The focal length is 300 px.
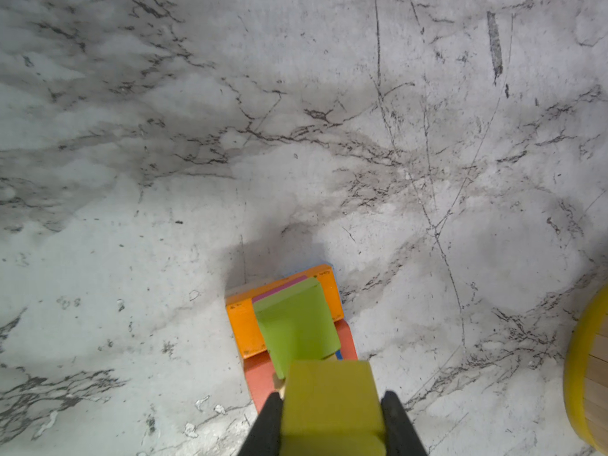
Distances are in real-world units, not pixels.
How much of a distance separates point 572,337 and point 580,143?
158 millimetres

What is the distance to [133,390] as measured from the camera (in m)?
0.17

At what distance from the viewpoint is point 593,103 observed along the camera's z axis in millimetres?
235

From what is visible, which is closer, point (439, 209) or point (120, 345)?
point (120, 345)

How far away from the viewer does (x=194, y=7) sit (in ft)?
0.55

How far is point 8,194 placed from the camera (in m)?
0.15

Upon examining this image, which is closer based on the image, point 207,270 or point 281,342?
point 281,342

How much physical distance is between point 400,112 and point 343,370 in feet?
0.53

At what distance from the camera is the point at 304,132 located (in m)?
0.18

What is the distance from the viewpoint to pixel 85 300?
0.16 m

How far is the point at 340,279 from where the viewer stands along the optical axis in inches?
7.52

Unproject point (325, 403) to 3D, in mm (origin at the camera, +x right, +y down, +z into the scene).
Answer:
(7, 50, 88)

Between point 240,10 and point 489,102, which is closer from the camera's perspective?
point 240,10

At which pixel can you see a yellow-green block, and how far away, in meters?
(331,427), 0.081 meters

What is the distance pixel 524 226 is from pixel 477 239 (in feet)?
0.15

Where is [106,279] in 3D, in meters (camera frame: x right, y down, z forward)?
(-0.102, 0.026, 0.162)

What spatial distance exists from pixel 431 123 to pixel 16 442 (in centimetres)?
29.0

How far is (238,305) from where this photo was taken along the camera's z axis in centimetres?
15.0
